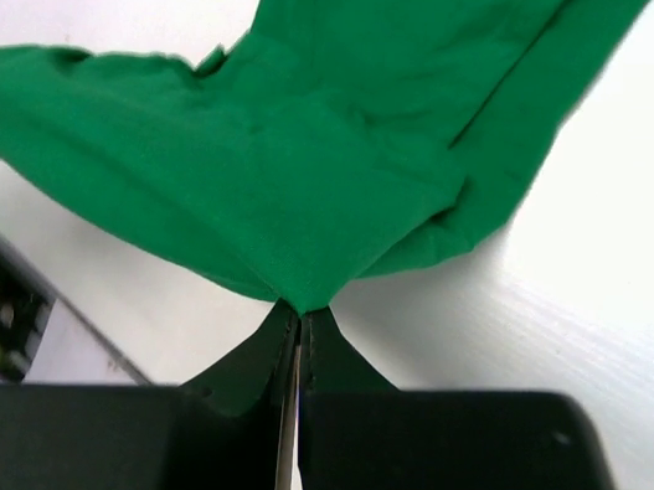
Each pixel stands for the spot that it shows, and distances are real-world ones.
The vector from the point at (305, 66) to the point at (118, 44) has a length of 8.0 inches.
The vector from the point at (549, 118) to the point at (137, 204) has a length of 8.3 inches.
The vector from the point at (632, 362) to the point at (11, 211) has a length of 21.1 inches.
